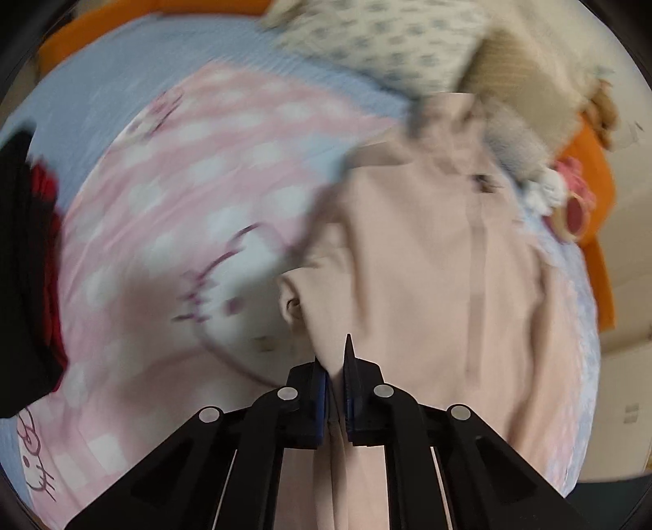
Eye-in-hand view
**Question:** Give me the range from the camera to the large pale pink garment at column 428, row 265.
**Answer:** 0.202 meters

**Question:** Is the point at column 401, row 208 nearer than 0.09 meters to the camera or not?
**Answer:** No

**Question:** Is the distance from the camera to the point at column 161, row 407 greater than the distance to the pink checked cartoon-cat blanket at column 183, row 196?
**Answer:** No

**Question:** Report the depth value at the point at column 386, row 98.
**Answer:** 0.393 meters

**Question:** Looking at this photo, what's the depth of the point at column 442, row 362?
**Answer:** 0.187 meters

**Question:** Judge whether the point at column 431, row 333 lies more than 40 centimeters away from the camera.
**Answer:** No

